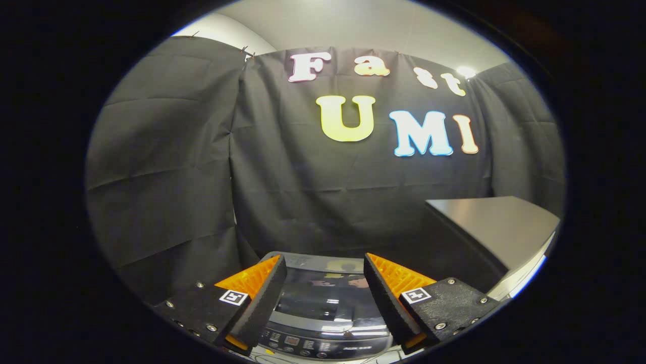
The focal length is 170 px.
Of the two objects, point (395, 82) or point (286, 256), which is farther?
point (395, 82)

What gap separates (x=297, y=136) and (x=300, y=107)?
19.4cm

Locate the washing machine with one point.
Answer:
(325, 303)

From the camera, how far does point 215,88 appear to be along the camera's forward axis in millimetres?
558

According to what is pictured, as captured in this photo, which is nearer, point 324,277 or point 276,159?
point 324,277

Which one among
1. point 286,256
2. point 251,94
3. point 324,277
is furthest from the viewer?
point 251,94

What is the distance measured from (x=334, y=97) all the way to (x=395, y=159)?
510 millimetres

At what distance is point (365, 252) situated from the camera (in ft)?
2.762

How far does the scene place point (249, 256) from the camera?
2.363ft

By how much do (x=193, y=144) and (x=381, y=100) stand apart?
99.4 centimetres

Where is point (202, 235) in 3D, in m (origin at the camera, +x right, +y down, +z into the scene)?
(-0.544, 0.230, 0.538)

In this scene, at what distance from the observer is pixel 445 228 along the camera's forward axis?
23.2 cm

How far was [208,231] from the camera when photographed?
1.865 feet

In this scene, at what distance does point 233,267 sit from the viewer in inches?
24.29

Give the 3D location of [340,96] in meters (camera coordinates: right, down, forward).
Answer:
(0.074, -0.589, 0.781)

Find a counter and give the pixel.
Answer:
(497, 222)

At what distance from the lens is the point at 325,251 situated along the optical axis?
2.753 feet

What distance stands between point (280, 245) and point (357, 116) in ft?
2.905

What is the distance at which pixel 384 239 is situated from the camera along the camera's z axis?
834mm
